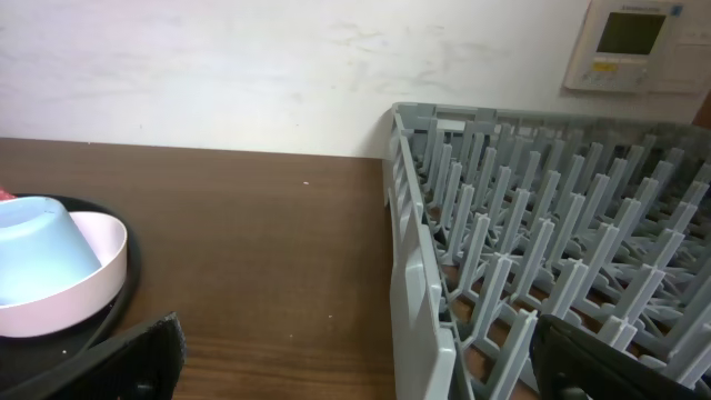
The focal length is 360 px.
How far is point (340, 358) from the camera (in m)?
0.281
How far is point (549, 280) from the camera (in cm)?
35.2
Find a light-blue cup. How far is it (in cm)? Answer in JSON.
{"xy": [48, 259], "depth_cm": 26.5}
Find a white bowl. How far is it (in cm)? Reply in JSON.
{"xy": [40, 317], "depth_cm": 26.0}
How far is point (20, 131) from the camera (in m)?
0.611
